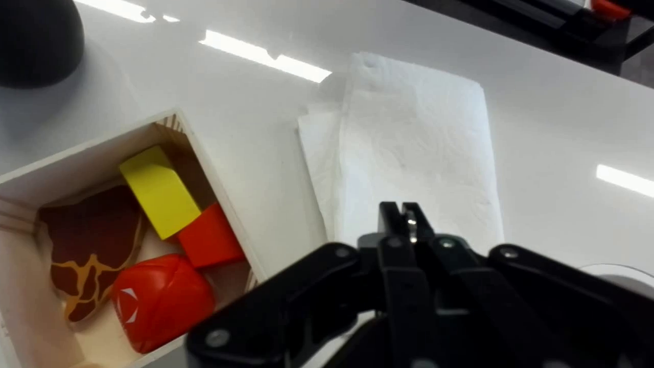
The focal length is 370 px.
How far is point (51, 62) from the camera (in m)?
0.257
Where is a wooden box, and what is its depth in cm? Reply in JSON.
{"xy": [44, 343], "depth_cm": 21.4}
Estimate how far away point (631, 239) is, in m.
0.318
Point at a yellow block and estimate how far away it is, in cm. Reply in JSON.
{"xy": [155, 183], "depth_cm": 25.0}
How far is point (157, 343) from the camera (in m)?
0.216
